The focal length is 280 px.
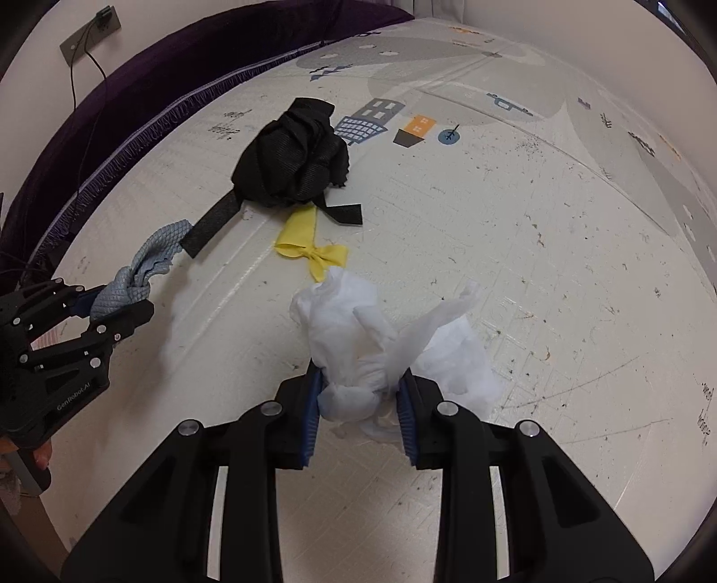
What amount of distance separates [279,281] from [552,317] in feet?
0.701

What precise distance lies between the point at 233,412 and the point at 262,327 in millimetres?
66

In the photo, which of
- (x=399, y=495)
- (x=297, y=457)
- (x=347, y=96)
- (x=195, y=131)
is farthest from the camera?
(x=195, y=131)

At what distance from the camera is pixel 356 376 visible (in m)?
0.100

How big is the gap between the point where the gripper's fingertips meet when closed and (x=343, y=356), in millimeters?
27

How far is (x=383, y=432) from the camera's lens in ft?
0.330

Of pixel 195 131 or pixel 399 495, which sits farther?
pixel 195 131

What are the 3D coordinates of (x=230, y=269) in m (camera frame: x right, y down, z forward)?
(-0.106, -0.015, 0.211)

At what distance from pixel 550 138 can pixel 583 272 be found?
0.200 m

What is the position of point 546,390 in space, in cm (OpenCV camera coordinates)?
(13.4, 7.3, 15.4)

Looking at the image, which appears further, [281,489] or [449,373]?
[281,489]

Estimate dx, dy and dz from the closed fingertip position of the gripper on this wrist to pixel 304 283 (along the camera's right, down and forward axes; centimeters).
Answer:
(-4.2, -4.0, 7.3)

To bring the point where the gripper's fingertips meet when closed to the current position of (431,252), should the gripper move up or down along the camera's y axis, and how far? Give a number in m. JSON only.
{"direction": "up", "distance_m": 0.064}

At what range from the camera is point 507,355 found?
16.8cm

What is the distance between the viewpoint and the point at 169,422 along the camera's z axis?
162mm

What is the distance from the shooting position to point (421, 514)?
13.0cm

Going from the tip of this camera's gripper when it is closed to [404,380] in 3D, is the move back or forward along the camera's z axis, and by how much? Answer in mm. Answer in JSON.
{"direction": "back", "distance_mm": 35}

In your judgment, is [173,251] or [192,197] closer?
[173,251]

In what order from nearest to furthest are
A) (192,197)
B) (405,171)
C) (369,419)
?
1. (369,419)
2. (405,171)
3. (192,197)

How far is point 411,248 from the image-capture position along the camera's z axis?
207 mm

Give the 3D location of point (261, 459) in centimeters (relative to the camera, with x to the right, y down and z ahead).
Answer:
(-2.4, 4.3, 5.6)

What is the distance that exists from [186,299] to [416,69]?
46.2 centimetres

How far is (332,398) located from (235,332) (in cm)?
12.7

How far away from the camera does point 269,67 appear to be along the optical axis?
1.500 feet

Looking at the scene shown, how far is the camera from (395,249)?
0.208 m

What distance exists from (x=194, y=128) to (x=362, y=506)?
537mm

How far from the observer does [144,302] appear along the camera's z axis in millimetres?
147
